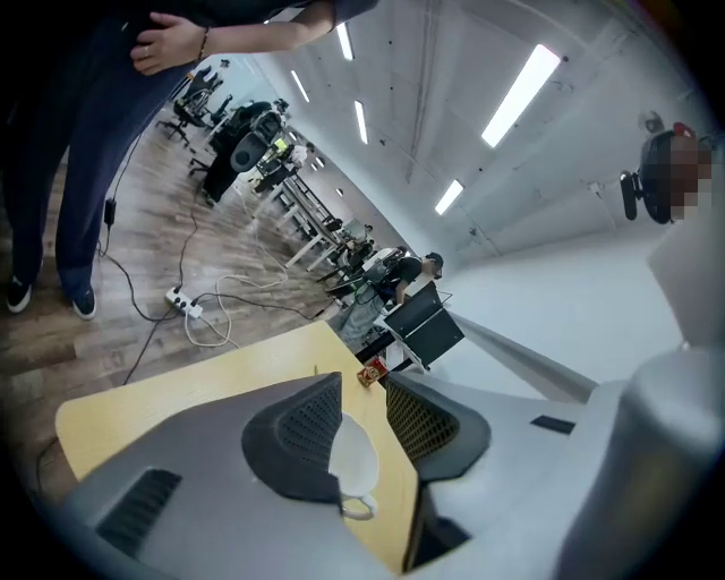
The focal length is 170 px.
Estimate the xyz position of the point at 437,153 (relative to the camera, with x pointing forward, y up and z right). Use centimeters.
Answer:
(272.0, 267.4, 146.3)

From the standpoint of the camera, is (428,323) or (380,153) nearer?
(428,323)

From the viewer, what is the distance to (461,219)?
336.7cm

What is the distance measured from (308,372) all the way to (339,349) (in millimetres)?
189

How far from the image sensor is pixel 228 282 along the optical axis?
118.0 centimetres

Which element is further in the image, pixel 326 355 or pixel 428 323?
pixel 428 323

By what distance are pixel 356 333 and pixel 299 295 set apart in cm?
94.8

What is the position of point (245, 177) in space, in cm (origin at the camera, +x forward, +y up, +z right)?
(326.8, 272.6, -289.1)

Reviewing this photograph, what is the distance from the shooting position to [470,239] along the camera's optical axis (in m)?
3.542

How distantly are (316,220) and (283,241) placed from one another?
96.6 cm

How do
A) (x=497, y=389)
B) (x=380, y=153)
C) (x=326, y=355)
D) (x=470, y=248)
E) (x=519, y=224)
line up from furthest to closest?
(x=380, y=153)
(x=470, y=248)
(x=519, y=224)
(x=497, y=389)
(x=326, y=355)

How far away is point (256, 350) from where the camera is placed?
0.267 m

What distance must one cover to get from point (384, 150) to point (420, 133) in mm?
1837

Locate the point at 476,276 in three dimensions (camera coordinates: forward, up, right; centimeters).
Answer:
(288.0, 21.8, 211.0)

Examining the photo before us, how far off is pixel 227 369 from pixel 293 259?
7.467 feet

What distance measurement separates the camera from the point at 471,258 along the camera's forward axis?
3.818m

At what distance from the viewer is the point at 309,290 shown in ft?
8.215

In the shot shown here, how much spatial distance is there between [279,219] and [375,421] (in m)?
4.222

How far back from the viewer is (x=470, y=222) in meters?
3.062

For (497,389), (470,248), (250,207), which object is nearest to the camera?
(497,389)

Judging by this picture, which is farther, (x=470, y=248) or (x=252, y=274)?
(x=470, y=248)

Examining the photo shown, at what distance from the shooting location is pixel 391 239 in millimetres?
5379

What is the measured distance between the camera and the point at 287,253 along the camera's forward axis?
105.32 inches
